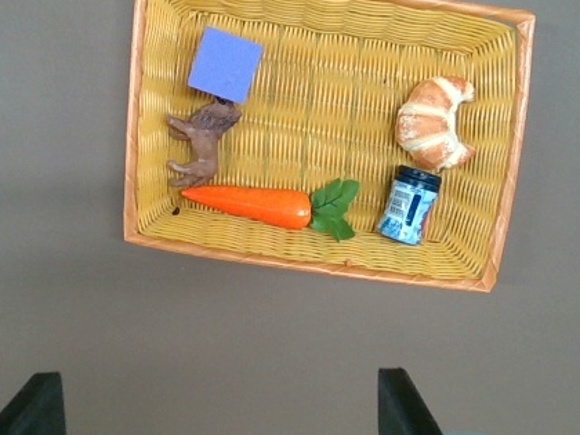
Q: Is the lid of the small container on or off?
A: The lid is on.
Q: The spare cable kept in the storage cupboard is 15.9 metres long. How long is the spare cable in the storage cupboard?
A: The spare cable is 15.9 metres long.
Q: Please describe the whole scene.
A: A yellow woven basket with a light brown rim sits on a plain grey surface, seen from above. Inside are a blue block, a brown animal figurine and an orange carrot with green leaves towards the left, and a croissant and a small lidded container towards the right. Two dark gripper fingers show at the bottom edge of the photo.
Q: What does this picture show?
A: It shows a woven basket on a grey surface, holding a blue block, a brown animal figurine, a carrot, a croissant and a small blue container with a dark lid.
Q: How much is the distance from the yellow basket near (140, 113) to the point at (542, 37)? Use centimeters. Digits only.
A: 44.1
